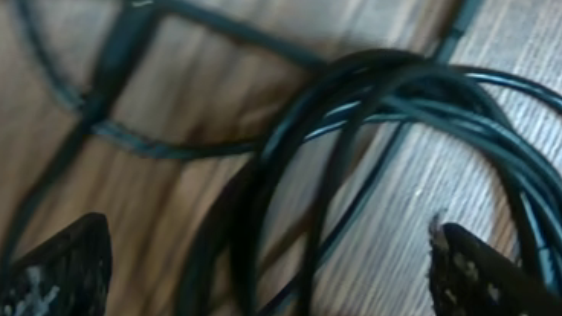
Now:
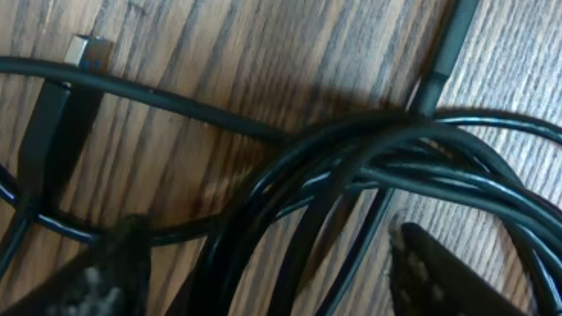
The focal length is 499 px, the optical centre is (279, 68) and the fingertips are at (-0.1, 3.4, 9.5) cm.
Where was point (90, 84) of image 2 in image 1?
[162, 4]
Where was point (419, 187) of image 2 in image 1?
[434, 121]
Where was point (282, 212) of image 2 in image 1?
[316, 132]
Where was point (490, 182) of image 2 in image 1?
[493, 125]
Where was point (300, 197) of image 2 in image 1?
[333, 121]
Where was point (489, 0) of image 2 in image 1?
out of view
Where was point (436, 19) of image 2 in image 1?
out of view
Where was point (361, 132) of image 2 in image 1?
[389, 66]
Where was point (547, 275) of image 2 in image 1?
[531, 215]
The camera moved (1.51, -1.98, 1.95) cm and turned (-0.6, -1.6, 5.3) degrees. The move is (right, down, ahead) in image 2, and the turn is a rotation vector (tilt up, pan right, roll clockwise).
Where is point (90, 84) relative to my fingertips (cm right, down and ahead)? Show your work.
Match in image 1: (162, 4)
Lens distortion: small
Without the rotation = (162, 4) rotated by (0.6, 1.6, -5.3) degrees = (171, 9)
Parallax in x = 171 − 90 = 81 px
Pixels from centre = 171 − 279 = -108 px
Depth = (focal length × move right − pixels from centre × move ahead) / parallax = (499 × 1.51 − (-108) × 1.95) / 81 = (753.49 − (-210.6)) / 81 = 964.09 / 81 = 11.9 cm
Right of the camera = (x − centre x) × depth / focal length = (90 − 279) × 11.9 / 499 = -4.5 cm
Down from the camera = (y − centre y) × depth / focal length = (84 − 68) × 11.9 / 499 = 0.4 cm
Offset = (right, down, depth) − fingertips = (-4.5, 0.4, 11.9) − (-0.1, 3.4, 9.5) = (-4.4, -3.0, 2.4) cm
Would closing now pinch that exact spot? no
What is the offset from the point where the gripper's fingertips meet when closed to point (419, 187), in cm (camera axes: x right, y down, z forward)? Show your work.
Match in image 1: (434, 121)
Lens distortion: small
Without the rotation = (434, 121) rotated by (0.6, 1.6, -5.3) degrees = (453, 101)
Parallax in y = 101 − 187 = -86 px
Pixels from centre = 101 − 68 = 33 px
Depth = (focal length × move down − pixels from centre × move ahead) / parallax = (499 × (-1.98) − 33 × 1.95) / (-86) = (-988.02 − 64.35) / (-86) = -1052.37 / (-86) = 12.2 cm
Right of the camera = (x − centre x) × depth / focal length = (419 − 279) × 12.2 / 499 = 3.4 cm
Down from the camera = (y − centre y) × depth / focal length = (187 − 68) × 12.2 / 499 = 2.9 cm
Offset = (right, down, depth) − fingertips = (3.4, 2.9, 12.2) − (-0.1, 3.4, 9.5) = (3.5, -0.5, 2.7) cm
Would closing now pinch that exact spot? no
